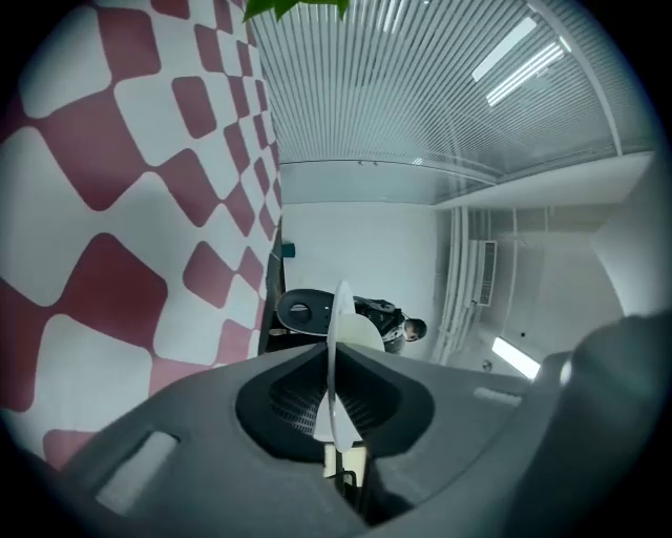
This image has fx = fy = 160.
Estimate the distance from the camera to point (455, 286). [cm] Round it. Just the number.
216
Next, the distance between point (386, 183) and point (434, 299). [cm] Round it. Just the number.
231
From the camera's point of view, which is nearer: point (434, 299) or point (244, 233)?
point (244, 233)
